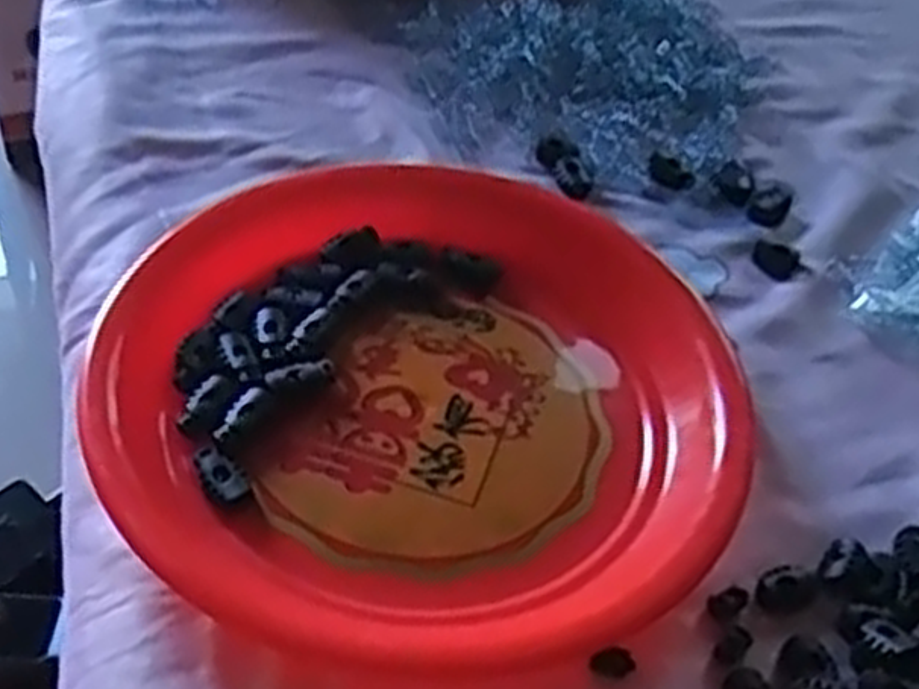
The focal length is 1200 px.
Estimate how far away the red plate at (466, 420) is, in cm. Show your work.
Edge pixels: (77, 415), (755, 415)
Real span ≈ 28.3 cm
Span in the image = 755 − 77 = 678 px
Distance = focal length × real span / span in the image = 1200 × 28.3 / 678 = 50.1 cm
